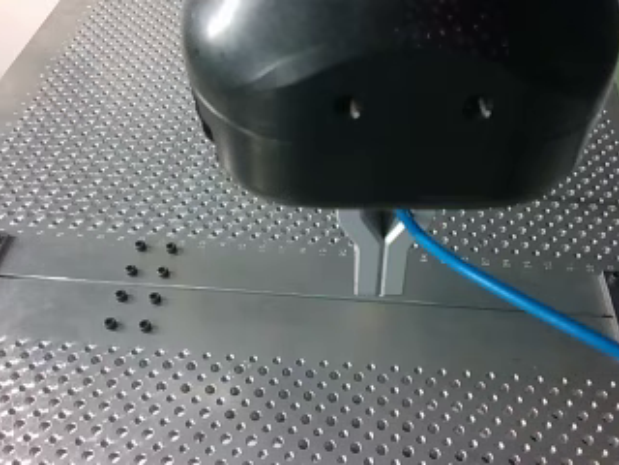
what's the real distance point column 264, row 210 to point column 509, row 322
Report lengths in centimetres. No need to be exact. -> About 27 centimetres
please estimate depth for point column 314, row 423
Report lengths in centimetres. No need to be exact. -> About 46 centimetres
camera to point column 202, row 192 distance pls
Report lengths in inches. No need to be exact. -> About 25 inches
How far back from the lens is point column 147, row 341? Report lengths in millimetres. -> About 511 millimetres
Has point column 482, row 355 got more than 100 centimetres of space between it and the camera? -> Nope
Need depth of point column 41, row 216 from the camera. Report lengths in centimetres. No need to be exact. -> About 61 centimetres
